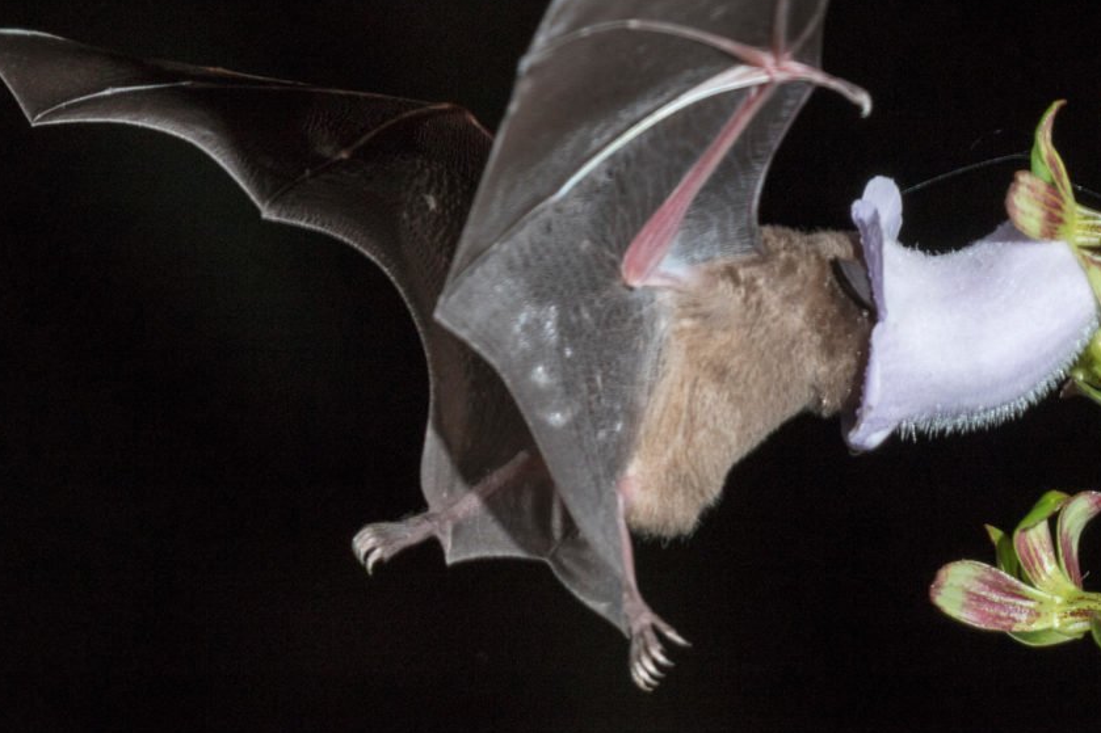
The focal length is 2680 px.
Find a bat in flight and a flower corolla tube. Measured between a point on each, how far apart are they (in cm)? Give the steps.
Bat in flight: pixel (576, 223), depth ~ 41.0 cm
Flower corolla tube: pixel (961, 325), depth ~ 37.3 cm
Gap across the image ~ 5.5 cm
Depth gap = 41.0 - 37.3 = 3.7 cm
Total distance = sqrt(gap across the image**2 + depth gap**2) = sqrt(5.5**2 + 3.7**2) = 6.6 cm
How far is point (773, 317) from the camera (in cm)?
41.2
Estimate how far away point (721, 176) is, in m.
0.406
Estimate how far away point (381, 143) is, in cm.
46.9
